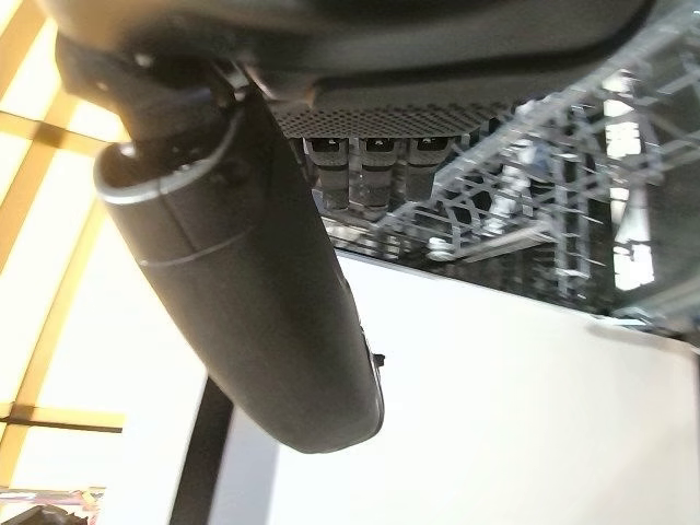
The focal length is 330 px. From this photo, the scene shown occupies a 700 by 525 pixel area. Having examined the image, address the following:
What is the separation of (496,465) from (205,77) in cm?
41.7

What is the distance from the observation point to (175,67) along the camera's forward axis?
0.046m

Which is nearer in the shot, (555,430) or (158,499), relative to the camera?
(158,499)

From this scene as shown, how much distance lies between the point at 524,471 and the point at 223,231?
43.8 centimetres

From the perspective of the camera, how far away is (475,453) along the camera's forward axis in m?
0.342

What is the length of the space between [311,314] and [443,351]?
0.324 meters

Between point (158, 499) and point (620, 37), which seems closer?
point (620, 37)

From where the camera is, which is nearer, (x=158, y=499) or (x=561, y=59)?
(x=561, y=59)

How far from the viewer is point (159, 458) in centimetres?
21.6

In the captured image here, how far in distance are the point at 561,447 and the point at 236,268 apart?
0.486m

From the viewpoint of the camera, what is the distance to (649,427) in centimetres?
48.5

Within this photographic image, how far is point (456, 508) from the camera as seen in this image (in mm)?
315

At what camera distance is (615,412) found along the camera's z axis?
45.8 cm

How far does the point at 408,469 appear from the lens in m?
0.305

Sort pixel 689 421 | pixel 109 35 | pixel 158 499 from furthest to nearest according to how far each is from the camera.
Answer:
pixel 689 421 → pixel 158 499 → pixel 109 35

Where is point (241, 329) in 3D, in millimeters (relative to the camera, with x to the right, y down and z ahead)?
(-20, 10, 60)

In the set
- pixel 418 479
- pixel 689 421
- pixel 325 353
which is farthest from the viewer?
pixel 689 421

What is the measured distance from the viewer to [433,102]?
62mm

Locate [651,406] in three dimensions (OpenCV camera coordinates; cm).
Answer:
(46.1, 20.1, 50.0)

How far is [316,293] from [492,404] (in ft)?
1.234

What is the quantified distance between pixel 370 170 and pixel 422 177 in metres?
0.025

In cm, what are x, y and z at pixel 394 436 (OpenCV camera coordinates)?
(4.2, 15.1, 30.7)

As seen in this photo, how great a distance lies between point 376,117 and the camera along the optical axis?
69 millimetres
